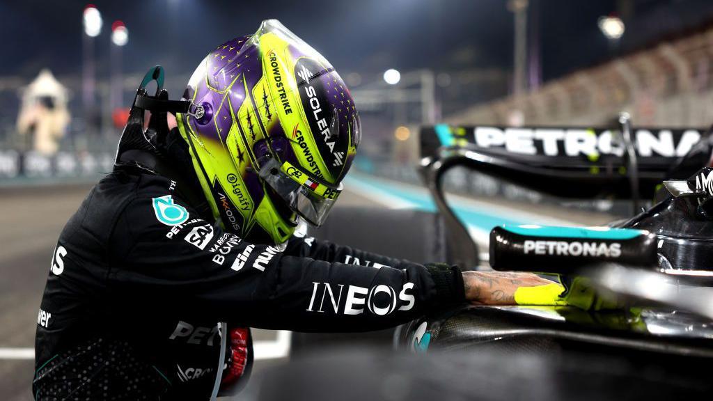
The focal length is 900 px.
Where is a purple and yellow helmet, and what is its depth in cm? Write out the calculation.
Position in the image: (269, 133)
Opposite edges: (262, 24), (277, 241)
Size in the image = sqrt((277 - 262)**2 + (241 - 24)**2) = 218 px
Actual size ~ 33.1 cm
Distance from the camera = focal length * actual size / size in the image = 900 * 33.1 / 218 = 136.7 cm
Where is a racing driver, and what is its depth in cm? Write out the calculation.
Position in the image: (221, 237)
Opposite edges: (33, 383), (357, 141)
Size in the image = sqrt((357 - 33)**2 + (383 - 141)**2) = 404 px
Actual size ~ 60.0 cm
Distance from the camera = focal length * actual size / size in the image = 900 * 60.0 / 404 = 133.7 cm
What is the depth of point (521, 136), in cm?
153.3
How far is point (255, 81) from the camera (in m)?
1.351
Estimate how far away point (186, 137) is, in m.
1.363
